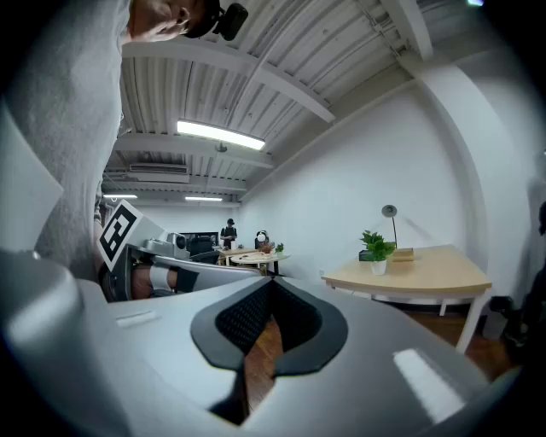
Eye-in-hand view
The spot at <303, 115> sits 1.80 metres from the camera.
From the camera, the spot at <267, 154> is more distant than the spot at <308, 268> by 0.65 metres.
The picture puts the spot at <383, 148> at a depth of 1.16 metres.
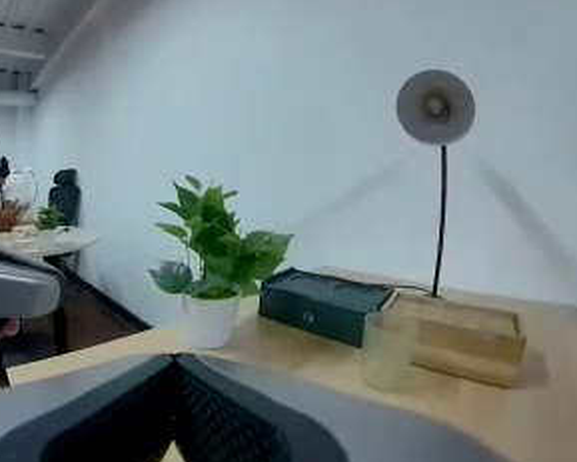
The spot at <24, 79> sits 3.14 metres from the camera.
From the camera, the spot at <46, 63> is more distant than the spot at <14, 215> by 1.53 metres.
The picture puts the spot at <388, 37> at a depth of 0.91 metres.
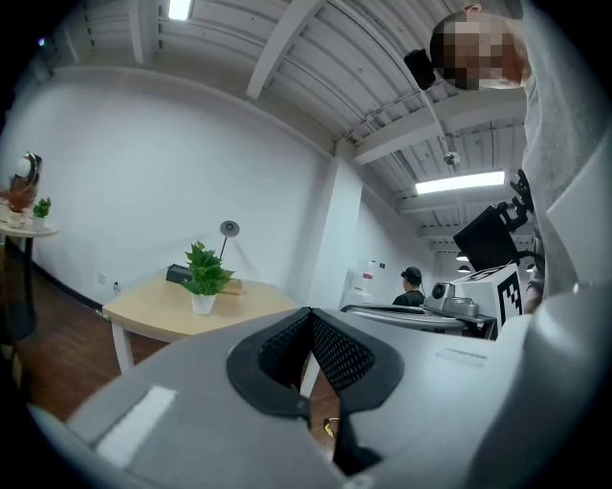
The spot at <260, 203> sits 1.42 metres from the camera.
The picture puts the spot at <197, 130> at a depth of 1.01 metres.
